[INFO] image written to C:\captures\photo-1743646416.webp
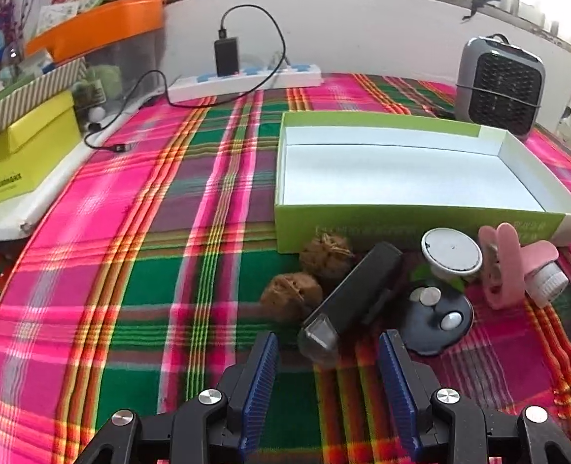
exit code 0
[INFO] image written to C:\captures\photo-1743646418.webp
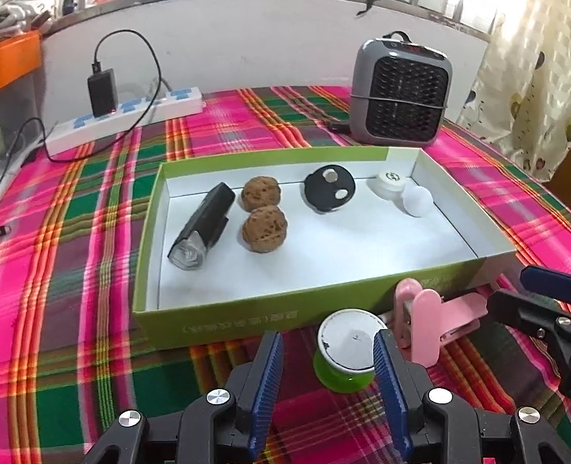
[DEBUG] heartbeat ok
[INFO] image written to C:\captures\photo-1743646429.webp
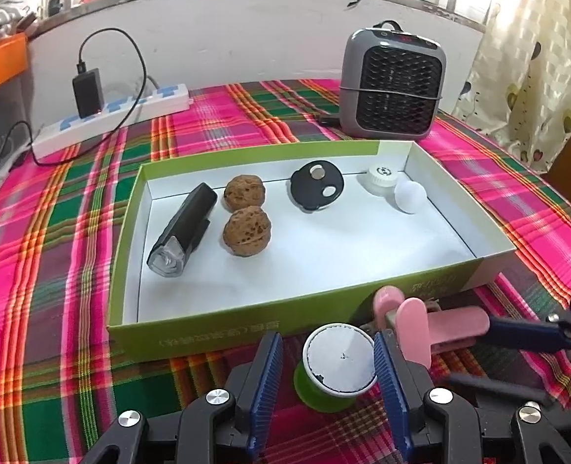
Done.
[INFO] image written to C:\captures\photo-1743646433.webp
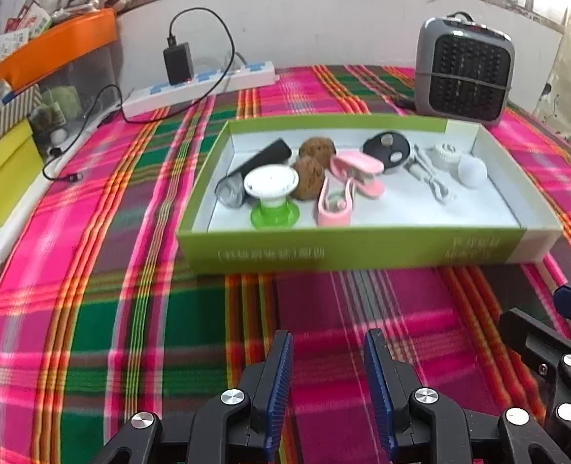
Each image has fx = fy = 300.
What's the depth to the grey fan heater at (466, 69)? 25.7 centimeters, roughly.
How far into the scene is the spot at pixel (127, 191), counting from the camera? I'd say 26.3 centimeters.
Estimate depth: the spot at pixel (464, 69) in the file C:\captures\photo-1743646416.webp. It's 28.5 centimeters away.
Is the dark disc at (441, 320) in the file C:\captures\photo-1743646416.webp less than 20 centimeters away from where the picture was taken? yes
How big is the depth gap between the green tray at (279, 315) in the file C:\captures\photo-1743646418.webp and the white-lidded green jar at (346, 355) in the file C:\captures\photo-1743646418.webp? The green tray at (279, 315) in the file C:\captures\photo-1743646418.webp sits 2.8 centimeters further back.
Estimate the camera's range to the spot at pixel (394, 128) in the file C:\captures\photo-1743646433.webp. 25.2 centimeters or so.
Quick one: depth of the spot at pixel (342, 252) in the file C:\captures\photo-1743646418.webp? That's 20.8 centimeters.
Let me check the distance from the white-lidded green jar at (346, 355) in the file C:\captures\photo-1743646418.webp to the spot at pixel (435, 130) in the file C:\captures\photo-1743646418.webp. Approximately 31.2 centimeters.
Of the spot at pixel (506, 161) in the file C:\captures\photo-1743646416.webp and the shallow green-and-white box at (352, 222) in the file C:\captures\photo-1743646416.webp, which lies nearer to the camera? The shallow green-and-white box at (352, 222) in the file C:\captures\photo-1743646416.webp is closest.
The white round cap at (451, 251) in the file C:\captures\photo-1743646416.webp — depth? 13.4 centimeters, roughly.
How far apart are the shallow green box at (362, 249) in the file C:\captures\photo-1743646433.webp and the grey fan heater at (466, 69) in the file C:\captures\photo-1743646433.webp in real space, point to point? Looks like 26.5 centimeters.
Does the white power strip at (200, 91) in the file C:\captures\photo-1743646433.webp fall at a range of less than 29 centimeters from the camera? no
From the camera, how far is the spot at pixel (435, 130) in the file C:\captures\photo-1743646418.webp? Looks like 32.3 centimeters.
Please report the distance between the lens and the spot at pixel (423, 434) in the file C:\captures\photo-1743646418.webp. That's 5.9 centimeters.
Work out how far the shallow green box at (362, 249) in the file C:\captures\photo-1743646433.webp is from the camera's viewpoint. I'd estimate 15.9 centimeters.
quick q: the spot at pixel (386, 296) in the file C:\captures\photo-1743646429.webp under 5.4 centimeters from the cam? no
